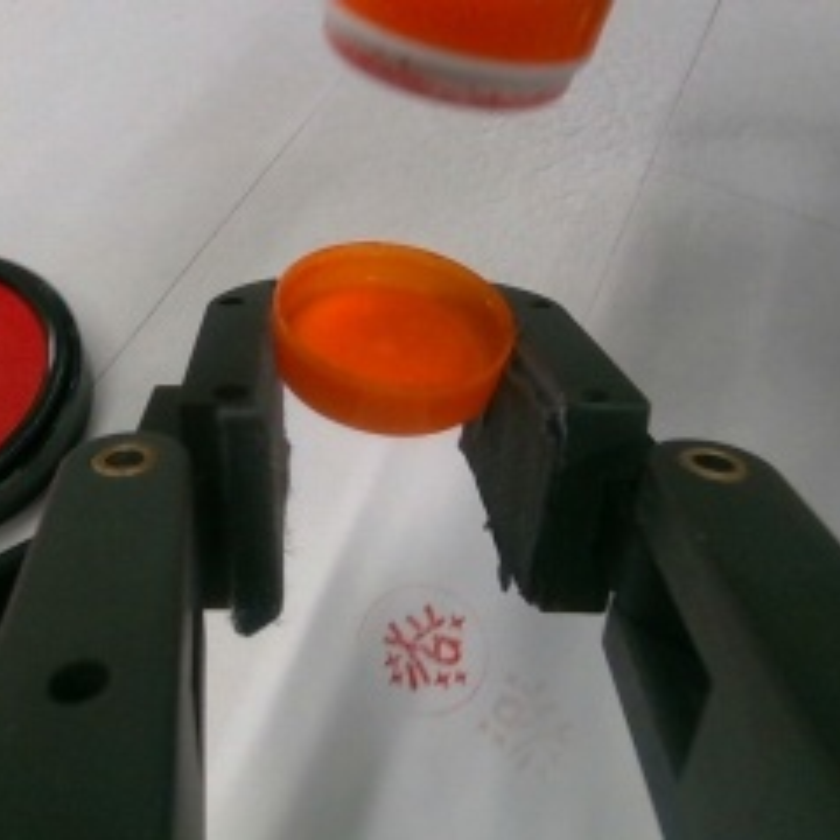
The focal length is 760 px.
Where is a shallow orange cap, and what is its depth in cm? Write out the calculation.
Pixel: (393, 327)
Edge pixels: (274, 337), (512, 337)
Size in pixels = 512 - 274 = 238 px
Real size ≈ 2.5 cm
Distance = focal length · real size / size in pixels = 760 · 2.5 / 238 = 8.0 cm
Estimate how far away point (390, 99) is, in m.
0.22
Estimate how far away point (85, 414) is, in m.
0.16
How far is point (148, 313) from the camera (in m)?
0.18
